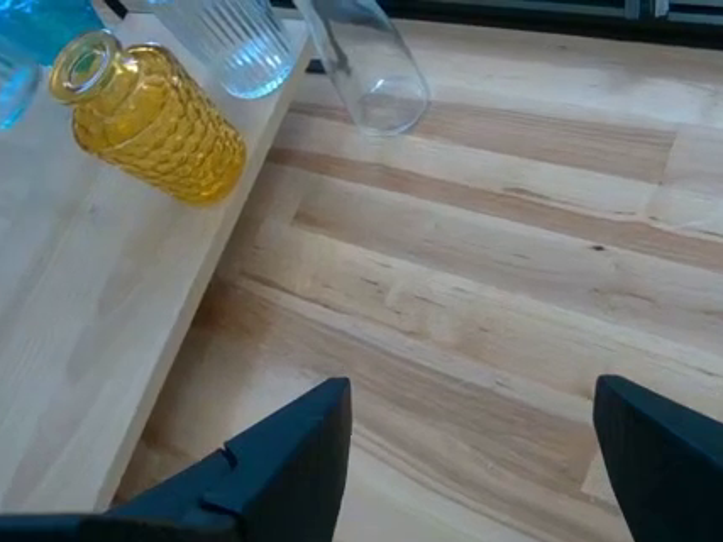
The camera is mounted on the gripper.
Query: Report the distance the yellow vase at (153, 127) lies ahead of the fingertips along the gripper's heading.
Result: Close to 21.5 centimeters.
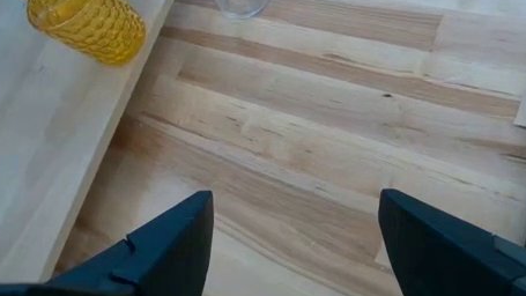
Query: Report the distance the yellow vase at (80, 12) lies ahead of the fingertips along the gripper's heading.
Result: Close to 21.5 centimeters.
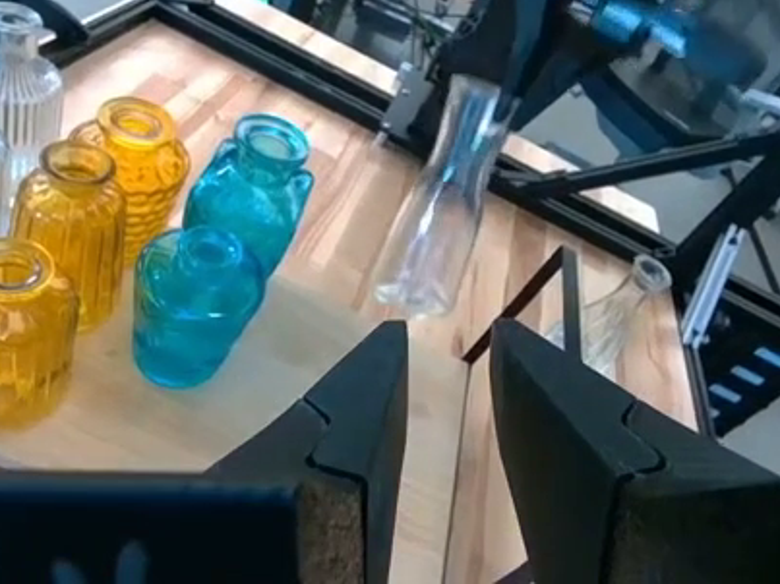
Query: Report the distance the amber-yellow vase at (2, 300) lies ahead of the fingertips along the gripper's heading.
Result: Close to 14.8 centimeters.
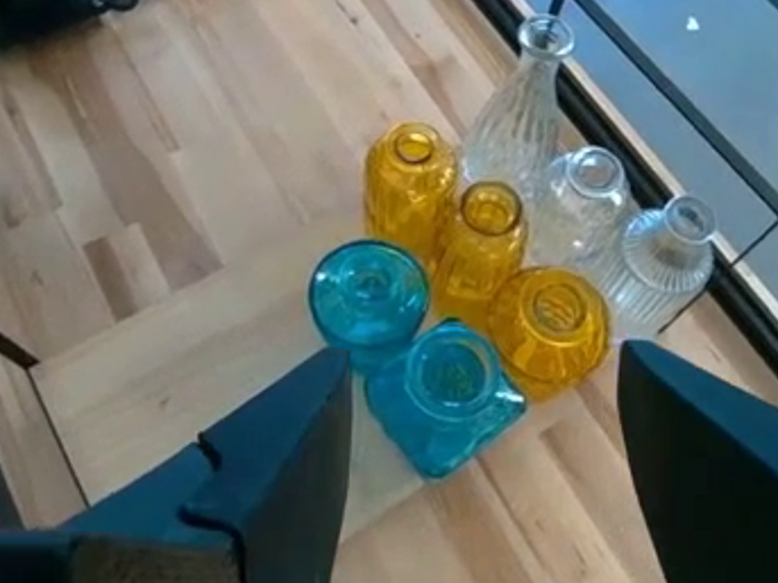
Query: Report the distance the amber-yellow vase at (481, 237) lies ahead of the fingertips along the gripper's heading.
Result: Close to 29.9 centimeters.
